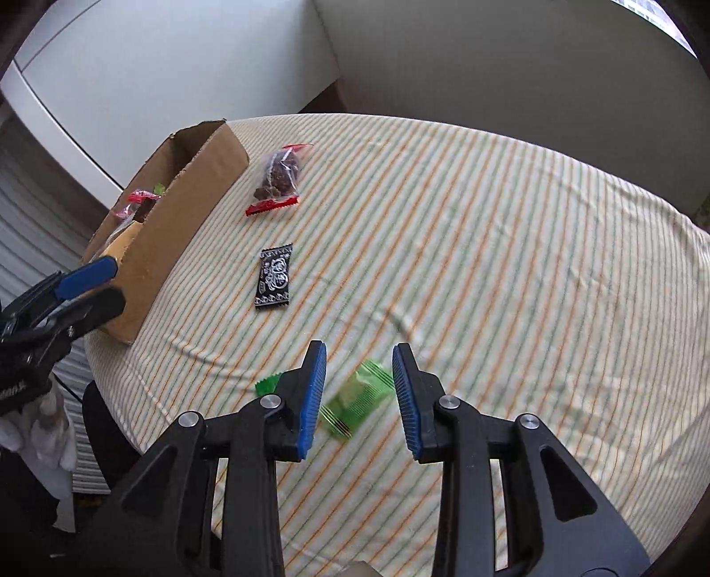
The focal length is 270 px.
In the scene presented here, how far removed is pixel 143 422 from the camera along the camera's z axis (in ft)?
0.525

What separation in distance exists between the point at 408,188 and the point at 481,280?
0.285 feet

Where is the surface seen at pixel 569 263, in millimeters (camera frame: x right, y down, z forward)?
(137, -13, 137)

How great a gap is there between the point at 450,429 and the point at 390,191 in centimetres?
16.9

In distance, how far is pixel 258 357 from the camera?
16.3 centimetres

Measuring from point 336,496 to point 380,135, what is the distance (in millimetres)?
278

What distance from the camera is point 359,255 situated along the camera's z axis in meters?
0.177

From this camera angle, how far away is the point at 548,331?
0.415 ft

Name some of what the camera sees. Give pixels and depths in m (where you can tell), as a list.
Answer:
- green wrapper [357, 397]: 0.138 m
- striped tablecloth [510, 231]: 0.157 m
- red-edged clear packet [278, 182]
- black wrapper [275, 278]: 0.181 m

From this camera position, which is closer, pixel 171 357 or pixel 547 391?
pixel 547 391

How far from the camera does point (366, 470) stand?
0.394 ft

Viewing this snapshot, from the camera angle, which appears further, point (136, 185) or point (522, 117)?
point (522, 117)

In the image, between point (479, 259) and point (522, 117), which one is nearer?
point (479, 259)

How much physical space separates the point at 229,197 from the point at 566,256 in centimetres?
29.4

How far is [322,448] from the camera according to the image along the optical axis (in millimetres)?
130

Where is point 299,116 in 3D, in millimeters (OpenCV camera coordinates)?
(-70, -203, 281)

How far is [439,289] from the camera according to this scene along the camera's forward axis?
155 mm

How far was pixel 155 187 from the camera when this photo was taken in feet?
0.921
